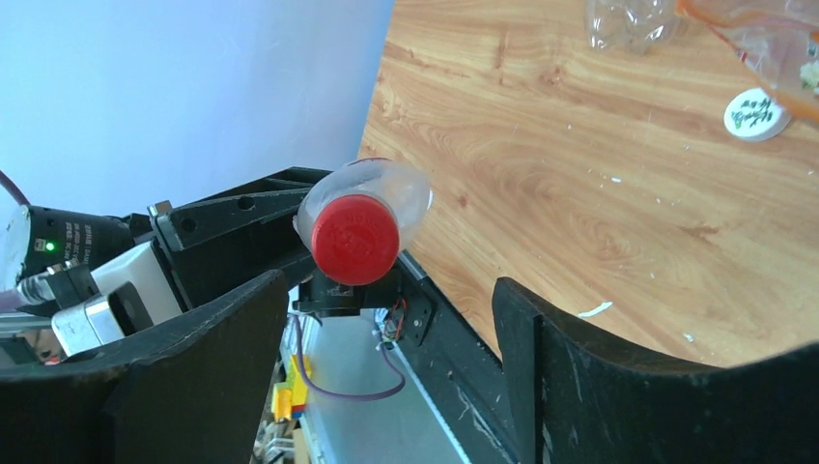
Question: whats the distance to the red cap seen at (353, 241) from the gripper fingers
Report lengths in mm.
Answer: 20 mm.

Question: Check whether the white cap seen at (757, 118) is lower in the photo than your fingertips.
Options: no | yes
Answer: no

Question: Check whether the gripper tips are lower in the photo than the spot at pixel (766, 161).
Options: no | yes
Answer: yes

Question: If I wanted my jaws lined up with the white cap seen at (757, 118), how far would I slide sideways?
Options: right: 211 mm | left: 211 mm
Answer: right: 211 mm

